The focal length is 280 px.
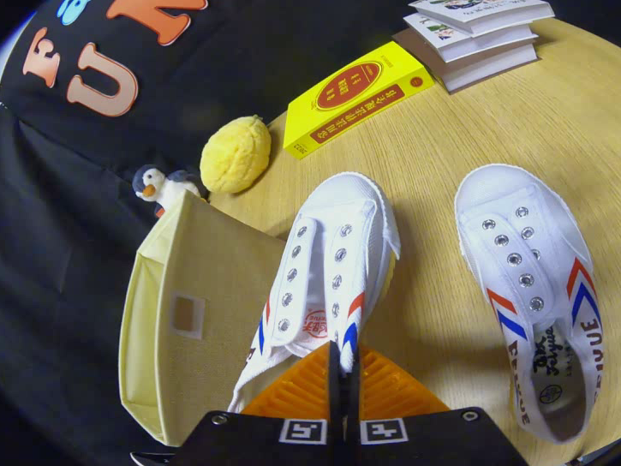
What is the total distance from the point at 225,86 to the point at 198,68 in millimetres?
105

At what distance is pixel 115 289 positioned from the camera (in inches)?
35.53

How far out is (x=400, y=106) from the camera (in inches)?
14.10

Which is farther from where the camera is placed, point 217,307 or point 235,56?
point 235,56

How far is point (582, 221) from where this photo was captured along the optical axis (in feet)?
0.448

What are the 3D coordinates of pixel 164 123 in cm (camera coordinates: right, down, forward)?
(-49.3, -40.3, 77.0)

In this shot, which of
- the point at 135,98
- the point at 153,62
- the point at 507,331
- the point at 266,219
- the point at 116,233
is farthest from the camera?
the point at 116,233

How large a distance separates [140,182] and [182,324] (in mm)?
585

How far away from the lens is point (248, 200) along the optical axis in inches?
20.98

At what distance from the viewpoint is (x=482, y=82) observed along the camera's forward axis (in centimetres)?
26.9

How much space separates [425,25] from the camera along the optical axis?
12.29 inches

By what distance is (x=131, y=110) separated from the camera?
70.5 cm

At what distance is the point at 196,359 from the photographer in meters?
0.178

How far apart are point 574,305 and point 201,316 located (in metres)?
0.254

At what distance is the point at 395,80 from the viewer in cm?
33.2

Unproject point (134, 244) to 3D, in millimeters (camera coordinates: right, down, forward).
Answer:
(-772, 58, 1058)

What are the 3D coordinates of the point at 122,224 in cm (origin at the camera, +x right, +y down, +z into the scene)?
(-81.2, -3.7, 101.6)

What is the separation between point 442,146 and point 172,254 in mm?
296

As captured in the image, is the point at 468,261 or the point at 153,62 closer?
the point at 468,261

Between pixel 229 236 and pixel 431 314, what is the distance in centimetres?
19.6

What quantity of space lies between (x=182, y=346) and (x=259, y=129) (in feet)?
1.530

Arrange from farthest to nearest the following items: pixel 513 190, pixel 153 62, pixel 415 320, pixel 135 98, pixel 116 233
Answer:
1. pixel 116 233
2. pixel 135 98
3. pixel 153 62
4. pixel 415 320
5. pixel 513 190

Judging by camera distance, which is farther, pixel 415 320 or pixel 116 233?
pixel 116 233
